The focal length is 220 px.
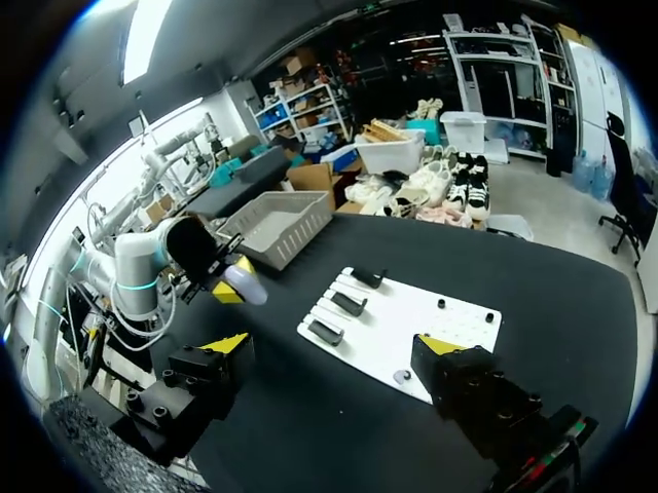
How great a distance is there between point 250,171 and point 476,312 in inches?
56.39

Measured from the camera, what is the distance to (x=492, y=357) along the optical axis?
62mm

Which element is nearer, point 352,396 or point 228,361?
point 228,361

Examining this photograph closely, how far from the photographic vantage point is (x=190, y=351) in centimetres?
6.7

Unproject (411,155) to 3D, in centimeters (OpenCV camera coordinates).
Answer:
(43.8, -57.5, 106.5)

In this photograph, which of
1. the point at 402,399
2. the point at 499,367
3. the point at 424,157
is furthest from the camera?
the point at 424,157

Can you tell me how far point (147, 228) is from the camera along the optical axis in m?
2.616

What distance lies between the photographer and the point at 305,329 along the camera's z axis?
1.169ft

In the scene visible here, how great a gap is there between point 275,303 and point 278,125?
4.771 metres

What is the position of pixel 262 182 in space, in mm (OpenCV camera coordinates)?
(-481, -515, 1358)

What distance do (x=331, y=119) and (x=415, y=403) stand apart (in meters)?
3.885

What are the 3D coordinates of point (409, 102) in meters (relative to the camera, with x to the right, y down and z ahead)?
(1.240, -2.544, 2.711)

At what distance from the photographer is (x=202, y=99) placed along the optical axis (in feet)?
10.223

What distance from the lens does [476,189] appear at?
0.733 metres

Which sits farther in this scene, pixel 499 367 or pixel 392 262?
pixel 392 262

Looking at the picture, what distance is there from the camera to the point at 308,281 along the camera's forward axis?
0.449 m

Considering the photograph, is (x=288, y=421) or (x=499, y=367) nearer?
(x=499, y=367)

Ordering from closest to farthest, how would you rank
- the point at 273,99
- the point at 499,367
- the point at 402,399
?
the point at 499,367 < the point at 402,399 < the point at 273,99

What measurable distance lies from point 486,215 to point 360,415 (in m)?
0.843

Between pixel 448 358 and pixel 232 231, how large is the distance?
76.1 cm

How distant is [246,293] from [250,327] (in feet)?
0.768

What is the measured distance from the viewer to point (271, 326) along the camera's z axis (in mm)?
394

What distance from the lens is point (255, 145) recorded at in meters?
3.217
